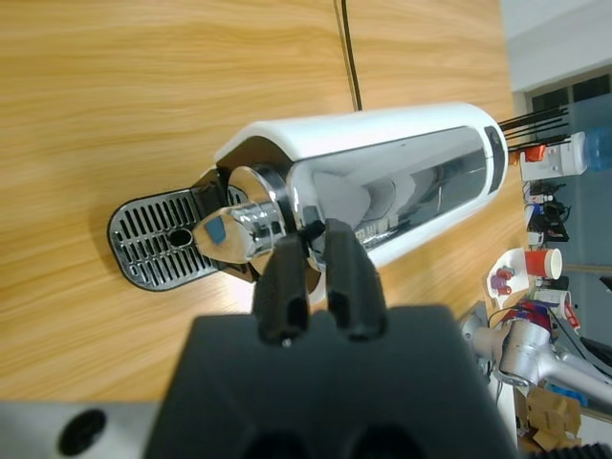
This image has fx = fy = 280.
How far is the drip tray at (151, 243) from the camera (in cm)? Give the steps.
True size ≈ 8.3 cm
Edge pixels: (145, 197), (173, 287)
Size in the image = √((173 − 145)² + (287 − 197)²) = 94 px
Depth = focal length × true size ÷ size in the image = 280 × 8.3 ÷ 94 = 24.7 cm
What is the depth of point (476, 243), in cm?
66.0
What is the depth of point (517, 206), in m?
0.800
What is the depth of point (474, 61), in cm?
62.0
